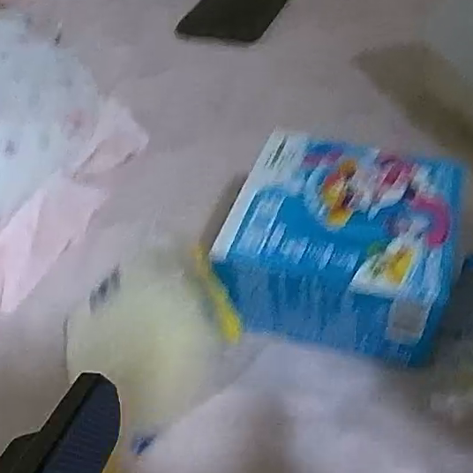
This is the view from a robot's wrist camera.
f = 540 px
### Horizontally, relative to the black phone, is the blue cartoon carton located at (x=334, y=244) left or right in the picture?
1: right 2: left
1

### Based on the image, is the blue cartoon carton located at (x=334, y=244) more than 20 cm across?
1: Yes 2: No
2

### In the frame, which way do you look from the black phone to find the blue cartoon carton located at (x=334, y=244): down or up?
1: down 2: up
1

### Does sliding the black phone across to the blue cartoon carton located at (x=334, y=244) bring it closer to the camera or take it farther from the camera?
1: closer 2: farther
1

